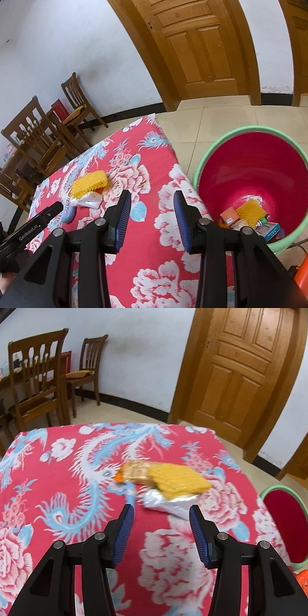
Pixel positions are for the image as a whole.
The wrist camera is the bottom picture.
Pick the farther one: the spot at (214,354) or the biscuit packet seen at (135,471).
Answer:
The spot at (214,354).
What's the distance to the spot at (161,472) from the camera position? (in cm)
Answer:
Approx. 19.6 cm.
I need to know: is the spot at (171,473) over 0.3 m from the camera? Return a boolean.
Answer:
False
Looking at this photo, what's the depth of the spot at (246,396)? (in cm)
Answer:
Approx. 111.8 cm.
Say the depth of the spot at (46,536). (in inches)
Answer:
Approx. 5.4 in.
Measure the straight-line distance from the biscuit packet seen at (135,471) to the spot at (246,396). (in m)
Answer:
Approx. 1.452 m.
